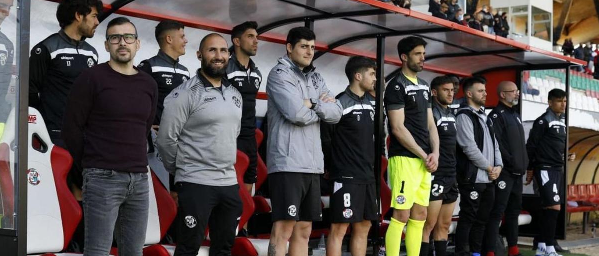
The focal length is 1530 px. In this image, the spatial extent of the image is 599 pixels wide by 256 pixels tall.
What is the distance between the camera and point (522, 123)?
19525 mm

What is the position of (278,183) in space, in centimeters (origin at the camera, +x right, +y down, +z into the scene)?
(-14, 37, 1002)

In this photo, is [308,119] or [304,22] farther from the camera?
[304,22]

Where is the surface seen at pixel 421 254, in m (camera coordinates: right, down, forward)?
(1.07, 1.11, 13.43)

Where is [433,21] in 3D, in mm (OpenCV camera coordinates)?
(1165, -927, 13262)

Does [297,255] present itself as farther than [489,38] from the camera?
No

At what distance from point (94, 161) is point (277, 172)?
9.16 ft

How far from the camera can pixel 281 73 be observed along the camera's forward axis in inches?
407

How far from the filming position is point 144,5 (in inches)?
475

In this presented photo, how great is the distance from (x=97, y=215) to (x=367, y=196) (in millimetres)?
4301

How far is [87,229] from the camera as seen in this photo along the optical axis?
7.46 metres

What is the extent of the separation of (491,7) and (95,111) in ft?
120

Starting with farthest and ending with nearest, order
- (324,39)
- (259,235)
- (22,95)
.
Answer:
1. (324,39)
2. (259,235)
3. (22,95)

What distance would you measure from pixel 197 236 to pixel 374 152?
4.58m

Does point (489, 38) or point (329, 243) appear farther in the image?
point (489, 38)

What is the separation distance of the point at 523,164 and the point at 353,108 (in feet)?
15.0

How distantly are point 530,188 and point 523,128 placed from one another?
151 cm

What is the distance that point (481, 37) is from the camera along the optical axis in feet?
49.2

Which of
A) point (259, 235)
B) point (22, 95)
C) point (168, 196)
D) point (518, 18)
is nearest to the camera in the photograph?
point (22, 95)

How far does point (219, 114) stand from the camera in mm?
8798

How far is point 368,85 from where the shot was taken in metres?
11.7

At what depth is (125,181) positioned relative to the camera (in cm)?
751

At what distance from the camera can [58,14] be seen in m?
9.42
